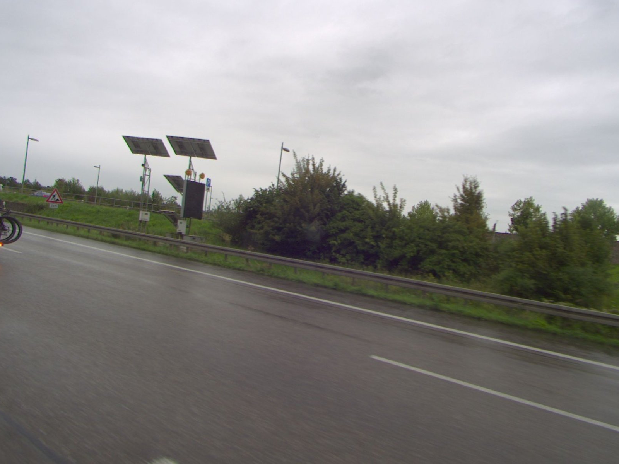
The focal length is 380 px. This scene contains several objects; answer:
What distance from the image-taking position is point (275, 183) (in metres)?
23.2

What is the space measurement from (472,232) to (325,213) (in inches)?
287

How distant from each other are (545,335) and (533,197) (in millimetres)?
59246

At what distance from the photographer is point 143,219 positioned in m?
24.6

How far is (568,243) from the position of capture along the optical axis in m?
13.3

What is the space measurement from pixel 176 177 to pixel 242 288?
13.9m

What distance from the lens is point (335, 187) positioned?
20986 mm

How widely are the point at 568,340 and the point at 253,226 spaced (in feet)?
59.7

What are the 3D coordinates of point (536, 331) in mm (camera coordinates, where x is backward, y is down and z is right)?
(-10339, 2643, 6249)

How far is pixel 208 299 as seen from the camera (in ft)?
26.9

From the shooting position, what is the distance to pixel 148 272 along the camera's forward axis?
1138cm

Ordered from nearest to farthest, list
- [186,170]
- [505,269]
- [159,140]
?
[505,269] → [186,170] → [159,140]

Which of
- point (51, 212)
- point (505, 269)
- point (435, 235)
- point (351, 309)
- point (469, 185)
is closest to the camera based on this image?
point (351, 309)

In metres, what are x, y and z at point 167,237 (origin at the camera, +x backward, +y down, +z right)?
(-22.88, 0.32, -8.47)

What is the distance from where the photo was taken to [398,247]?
17300 millimetres

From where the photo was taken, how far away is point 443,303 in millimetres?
13989

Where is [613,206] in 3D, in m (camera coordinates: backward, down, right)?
(-53.74, -3.44, 43.27)

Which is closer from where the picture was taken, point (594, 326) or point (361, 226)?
point (594, 326)

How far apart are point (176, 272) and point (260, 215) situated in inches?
324

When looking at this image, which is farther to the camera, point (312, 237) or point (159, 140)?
point (159, 140)

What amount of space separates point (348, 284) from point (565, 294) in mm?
7922

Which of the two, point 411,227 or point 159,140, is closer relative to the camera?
point 411,227

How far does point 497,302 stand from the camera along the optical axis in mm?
11371
